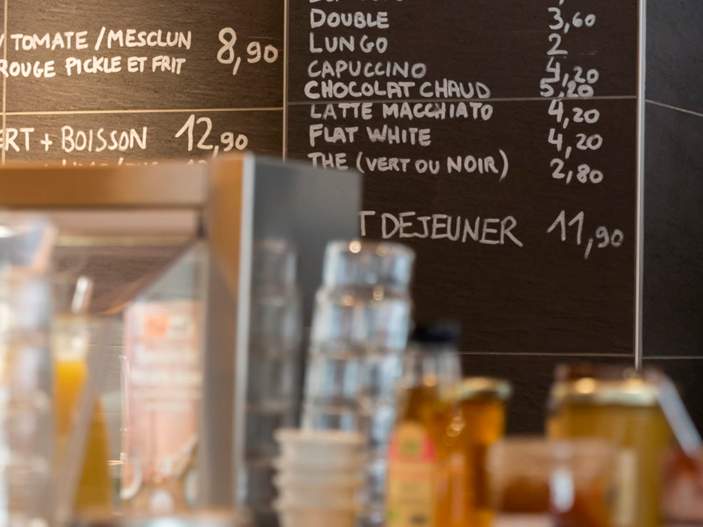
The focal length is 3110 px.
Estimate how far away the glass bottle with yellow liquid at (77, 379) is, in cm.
198.5
